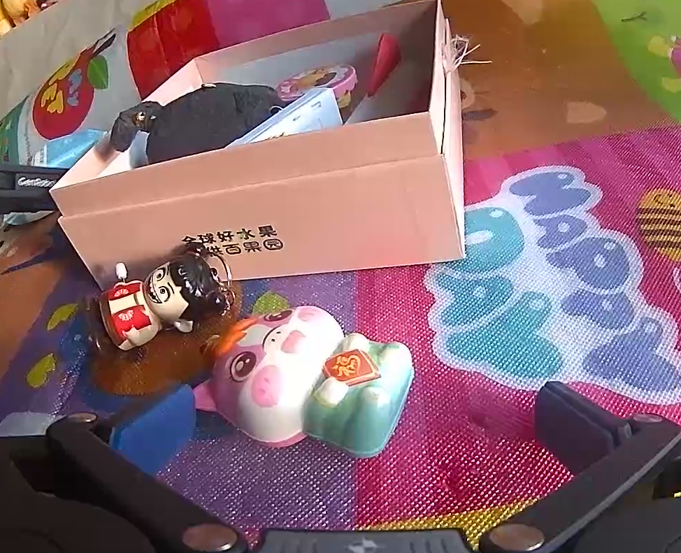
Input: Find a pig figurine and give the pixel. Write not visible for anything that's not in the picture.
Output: <307, 384>
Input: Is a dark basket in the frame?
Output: No
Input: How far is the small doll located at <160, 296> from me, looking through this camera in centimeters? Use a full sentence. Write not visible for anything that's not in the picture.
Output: The scene depth at the small doll located at <160, 296> is 21 centimetres.
